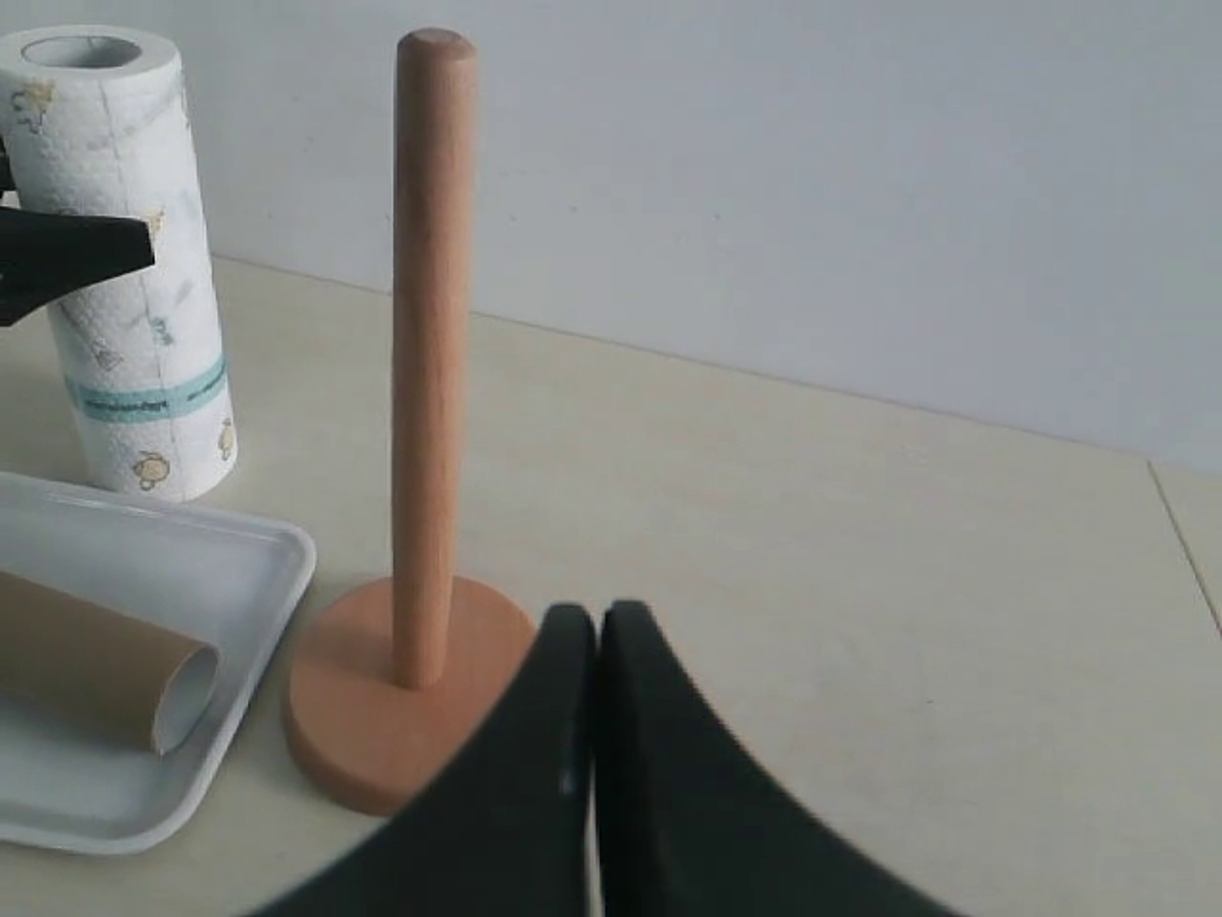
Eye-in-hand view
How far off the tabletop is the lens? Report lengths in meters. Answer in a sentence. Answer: It's 0.403 m up.
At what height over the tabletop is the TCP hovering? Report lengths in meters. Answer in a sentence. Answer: The tips are 0.306 m up.
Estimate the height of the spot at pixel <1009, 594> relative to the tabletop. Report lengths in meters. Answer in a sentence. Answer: It's 0.000 m up.
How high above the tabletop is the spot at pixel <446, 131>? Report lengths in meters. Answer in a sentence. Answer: Its height is 0.297 m.
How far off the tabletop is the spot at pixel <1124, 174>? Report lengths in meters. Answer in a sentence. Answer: Its height is 0.208 m.
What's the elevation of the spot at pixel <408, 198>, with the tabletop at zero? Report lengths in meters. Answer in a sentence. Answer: Its height is 0.273 m.
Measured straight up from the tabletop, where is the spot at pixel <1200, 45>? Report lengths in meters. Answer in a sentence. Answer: Its height is 0.289 m.
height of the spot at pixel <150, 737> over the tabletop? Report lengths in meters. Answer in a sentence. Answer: Its height is 0.025 m.
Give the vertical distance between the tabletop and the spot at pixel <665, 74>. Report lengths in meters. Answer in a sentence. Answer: Its height is 0.217 m.
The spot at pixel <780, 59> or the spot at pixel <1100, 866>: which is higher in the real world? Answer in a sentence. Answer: It's the spot at pixel <780, 59>.
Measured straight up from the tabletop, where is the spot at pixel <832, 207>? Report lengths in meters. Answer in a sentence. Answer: It's 0.149 m up.
